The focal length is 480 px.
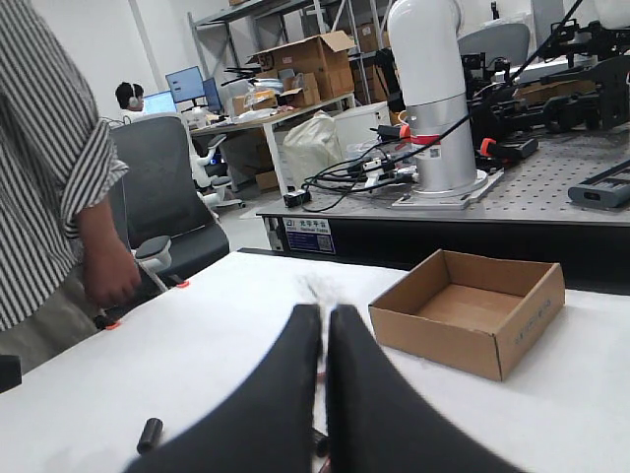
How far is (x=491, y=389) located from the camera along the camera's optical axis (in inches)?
17.67

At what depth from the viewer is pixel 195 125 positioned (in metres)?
4.049

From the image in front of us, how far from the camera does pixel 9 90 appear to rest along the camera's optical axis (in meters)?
0.623

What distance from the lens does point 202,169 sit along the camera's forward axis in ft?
11.892

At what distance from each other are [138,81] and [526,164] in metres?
4.166

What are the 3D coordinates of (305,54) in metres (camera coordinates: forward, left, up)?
(3.681, 0.111, 1.226)

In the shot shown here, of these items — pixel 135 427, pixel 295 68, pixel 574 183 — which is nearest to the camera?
pixel 135 427

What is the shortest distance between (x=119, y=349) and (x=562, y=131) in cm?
92.4

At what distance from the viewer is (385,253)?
82.3cm

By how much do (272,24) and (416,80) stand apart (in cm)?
435.5

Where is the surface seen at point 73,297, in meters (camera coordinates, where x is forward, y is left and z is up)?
(0.822, 0.418, -0.137)

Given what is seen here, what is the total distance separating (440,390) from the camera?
1.520 feet

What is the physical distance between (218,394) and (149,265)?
1.148 meters

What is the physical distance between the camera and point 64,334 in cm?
82.0

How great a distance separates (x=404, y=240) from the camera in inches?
31.01

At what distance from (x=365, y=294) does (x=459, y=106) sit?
331 mm

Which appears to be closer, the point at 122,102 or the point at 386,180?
the point at 386,180

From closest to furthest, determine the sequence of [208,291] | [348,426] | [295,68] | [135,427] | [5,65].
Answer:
[348,426] → [135,427] → [5,65] → [208,291] → [295,68]

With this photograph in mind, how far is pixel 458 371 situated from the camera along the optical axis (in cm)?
48.3

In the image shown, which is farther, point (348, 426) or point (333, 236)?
point (333, 236)

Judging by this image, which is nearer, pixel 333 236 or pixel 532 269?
pixel 532 269

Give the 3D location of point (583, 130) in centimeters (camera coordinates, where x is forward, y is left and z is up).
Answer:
(99.0, -53.5, 17.3)

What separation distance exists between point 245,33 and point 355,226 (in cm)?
437.8
